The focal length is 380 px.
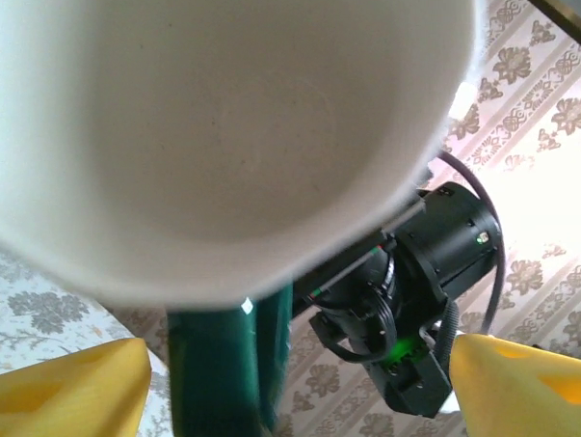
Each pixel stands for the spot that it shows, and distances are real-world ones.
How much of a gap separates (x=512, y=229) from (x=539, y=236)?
51mm

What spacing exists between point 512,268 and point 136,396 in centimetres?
75.9

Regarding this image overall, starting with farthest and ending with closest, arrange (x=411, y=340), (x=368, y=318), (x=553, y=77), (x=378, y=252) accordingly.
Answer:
(x=553, y=77)
(x=411, y=340)
(x=368, y=318)
(x=378, y=252)

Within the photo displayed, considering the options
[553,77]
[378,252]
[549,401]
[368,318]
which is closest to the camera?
[549,401]

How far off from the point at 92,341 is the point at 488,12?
89.3 cm

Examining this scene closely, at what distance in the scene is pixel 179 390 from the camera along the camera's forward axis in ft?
0.208

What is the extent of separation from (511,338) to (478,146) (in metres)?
0.367

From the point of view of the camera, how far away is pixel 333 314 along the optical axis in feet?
0.732

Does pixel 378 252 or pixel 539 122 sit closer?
pixel 378 252

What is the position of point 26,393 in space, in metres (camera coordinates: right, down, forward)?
(-0.051, 0.034, 0.072)

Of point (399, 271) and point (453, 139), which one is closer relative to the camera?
point (399, 271)

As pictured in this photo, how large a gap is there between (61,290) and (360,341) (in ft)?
1.948

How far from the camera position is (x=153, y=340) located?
0.748m

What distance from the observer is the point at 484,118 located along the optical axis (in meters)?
0.686

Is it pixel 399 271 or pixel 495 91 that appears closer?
pixel 399 271

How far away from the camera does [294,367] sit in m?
0.719

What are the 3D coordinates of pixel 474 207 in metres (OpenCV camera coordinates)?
(0.122, -0.007, 0.247)

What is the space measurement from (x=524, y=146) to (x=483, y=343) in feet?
2.405

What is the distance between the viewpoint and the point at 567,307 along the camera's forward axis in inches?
27.21

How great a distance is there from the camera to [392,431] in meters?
0.716

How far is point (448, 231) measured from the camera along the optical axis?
0.244 m

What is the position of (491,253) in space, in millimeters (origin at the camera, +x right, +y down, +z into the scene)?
(141, 24, 260)

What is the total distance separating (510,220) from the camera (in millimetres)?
692
